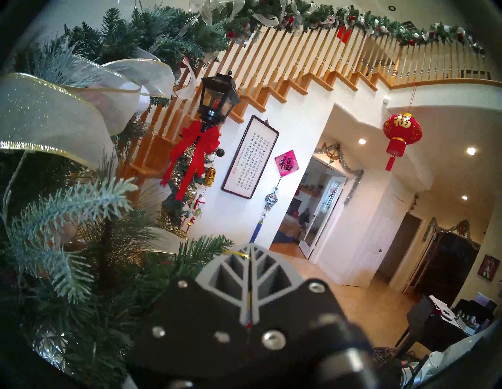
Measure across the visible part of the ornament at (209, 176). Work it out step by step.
Actual size ~ 12.0 cm
Endpoints: (207, 186), (212, 166)
Size in pixels = sqrt((212 - 207)**2 + (186 - 166)**2) = 21 px
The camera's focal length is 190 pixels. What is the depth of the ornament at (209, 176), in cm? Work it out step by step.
Depth = focal length * actual size / size in pixels = 190 * 12.0 / 21 = 108.6 cm
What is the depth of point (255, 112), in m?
1.616
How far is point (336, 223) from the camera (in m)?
3.888
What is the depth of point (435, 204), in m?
3.931
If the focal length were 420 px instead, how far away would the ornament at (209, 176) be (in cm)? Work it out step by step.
Depth = focal length * actual size / size in pixels = 420 * 12.0 / 21 = 240.0 cm
